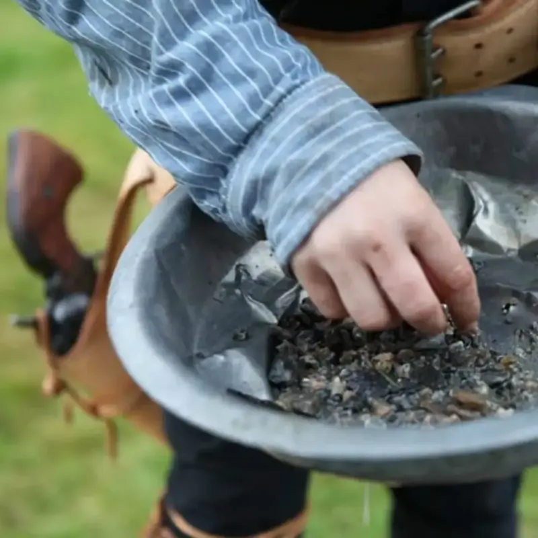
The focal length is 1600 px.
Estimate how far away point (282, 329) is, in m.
0.796
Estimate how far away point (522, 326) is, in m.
0.791
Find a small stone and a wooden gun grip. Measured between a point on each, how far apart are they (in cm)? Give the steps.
Small stone: pixel (470, 400), depth ≈ 73.9 cm
Wooden gun grip: pixel (45, 208), depth ≈ 111.7 cm
Gap across the image ≈ 26.9 cm
Depth gap = 111.7 − 73.9 = 37.8 cm
Distance = √(gap across the image² + depth gap²) = √(26.9² + 37.8²) = 46.4 cm
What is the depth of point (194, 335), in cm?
77.5
